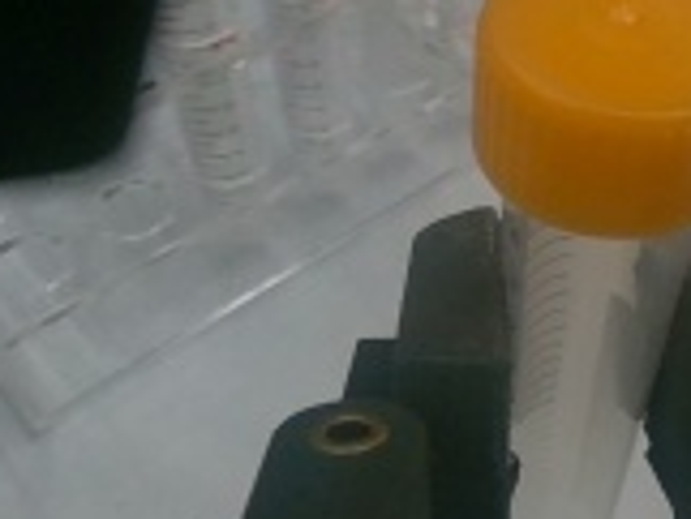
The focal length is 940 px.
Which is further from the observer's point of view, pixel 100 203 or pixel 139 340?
pixel 139 340

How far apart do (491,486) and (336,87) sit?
0.502 ft

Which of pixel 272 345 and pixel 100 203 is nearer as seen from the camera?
pixel 100 203

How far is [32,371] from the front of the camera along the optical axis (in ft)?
0.731

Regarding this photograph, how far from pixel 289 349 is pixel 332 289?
0.020m

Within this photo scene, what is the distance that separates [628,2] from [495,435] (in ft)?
0.119

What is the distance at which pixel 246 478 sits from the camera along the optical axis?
7.96 inches

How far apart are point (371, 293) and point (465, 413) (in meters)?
0.154

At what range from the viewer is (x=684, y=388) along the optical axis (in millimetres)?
82

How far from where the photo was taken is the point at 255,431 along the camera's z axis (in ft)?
0.687

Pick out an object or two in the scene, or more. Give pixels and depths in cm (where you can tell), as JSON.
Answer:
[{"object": "orange screw cap", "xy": [624, 79], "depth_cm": 6.0}, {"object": "clear holder", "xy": [135, 276]}, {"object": "clear plastic tube", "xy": [577, 431]}]

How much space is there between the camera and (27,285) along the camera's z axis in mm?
199

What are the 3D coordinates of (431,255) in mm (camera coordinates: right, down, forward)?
(9, 0, 92)

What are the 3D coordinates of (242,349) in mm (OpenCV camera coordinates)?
(-23, 21, 224)

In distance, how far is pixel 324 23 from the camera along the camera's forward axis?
0.660ft

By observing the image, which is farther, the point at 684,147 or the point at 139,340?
the point at 139,340

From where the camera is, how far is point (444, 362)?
0.251 ft

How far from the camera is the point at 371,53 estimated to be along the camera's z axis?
218 mm
